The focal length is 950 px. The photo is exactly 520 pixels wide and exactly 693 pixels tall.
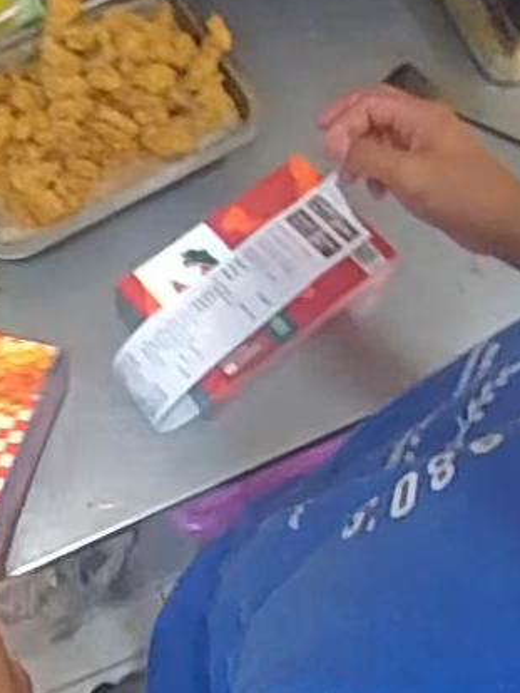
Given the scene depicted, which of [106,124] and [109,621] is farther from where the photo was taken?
[109,621]

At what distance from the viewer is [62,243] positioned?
0.720 meters

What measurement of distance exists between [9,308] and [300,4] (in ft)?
1.248

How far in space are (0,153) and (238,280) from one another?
22.4cm

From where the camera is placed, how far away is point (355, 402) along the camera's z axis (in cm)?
71.7

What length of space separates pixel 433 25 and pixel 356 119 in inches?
11.91

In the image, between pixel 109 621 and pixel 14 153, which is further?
pixel 109 621

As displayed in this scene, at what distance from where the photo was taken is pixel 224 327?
2.153 ft

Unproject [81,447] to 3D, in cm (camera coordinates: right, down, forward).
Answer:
(-13.2, 7.3, 69.8)

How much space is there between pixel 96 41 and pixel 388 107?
0.933 feet

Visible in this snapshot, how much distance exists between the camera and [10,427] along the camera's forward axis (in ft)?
2.007

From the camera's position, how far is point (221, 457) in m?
0.699

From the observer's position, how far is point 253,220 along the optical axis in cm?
69.0

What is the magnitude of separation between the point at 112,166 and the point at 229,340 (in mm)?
190

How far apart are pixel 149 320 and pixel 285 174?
15.1cm

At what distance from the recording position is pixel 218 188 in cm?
75.8

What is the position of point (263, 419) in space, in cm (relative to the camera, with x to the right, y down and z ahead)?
(0.2, 5.3, 71.0)

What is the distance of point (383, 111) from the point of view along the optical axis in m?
0.583

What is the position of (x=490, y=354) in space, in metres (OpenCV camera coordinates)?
(0.093, 0.002, 0.392)

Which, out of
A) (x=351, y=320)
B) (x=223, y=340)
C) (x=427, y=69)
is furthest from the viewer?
(x=427, y=69)

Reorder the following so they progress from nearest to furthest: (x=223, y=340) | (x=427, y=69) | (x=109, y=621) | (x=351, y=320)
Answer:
(x=223, y=340)
(x=351, y=320)
(x=427, y=69)
(x=109, y=621)

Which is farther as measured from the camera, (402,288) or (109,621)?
(109,621)

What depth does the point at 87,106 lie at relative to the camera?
0.744m
